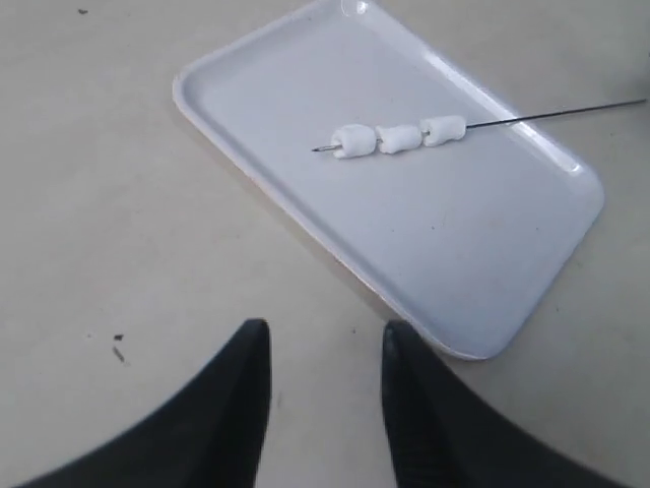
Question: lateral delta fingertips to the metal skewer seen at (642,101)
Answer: right by 26.6 cm

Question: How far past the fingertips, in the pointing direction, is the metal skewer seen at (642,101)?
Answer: 33.1 cm

